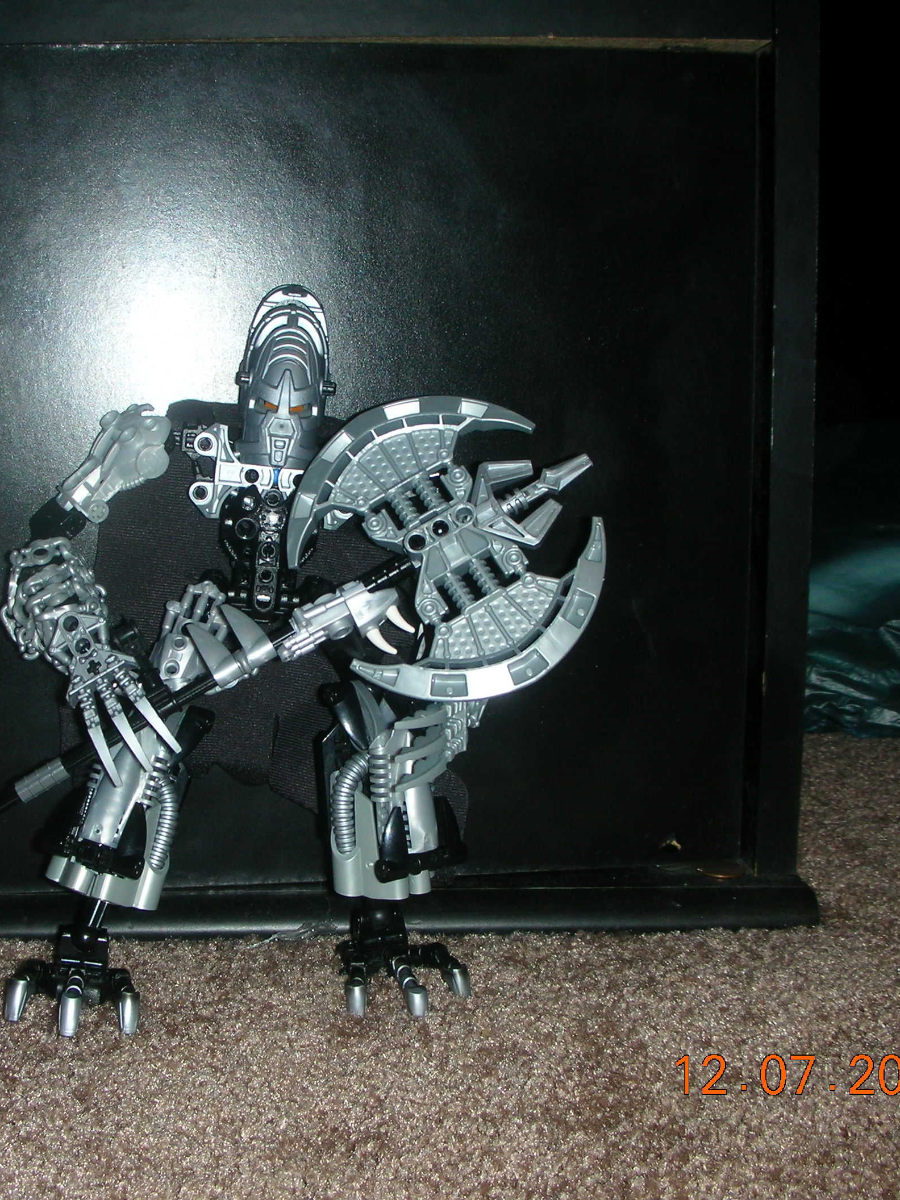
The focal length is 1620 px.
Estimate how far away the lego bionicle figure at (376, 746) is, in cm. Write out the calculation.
Opposite edges: (4, 1010), (588, 459)
Physical size ~ 25.5 cm
Apparent size = sqrt((588 - 4)**2 + (1010 - 459)**2) = 803 px
Distance = focal length * physical size / apparent size = 1620 * 25.5 / 803 = 51.4 cm
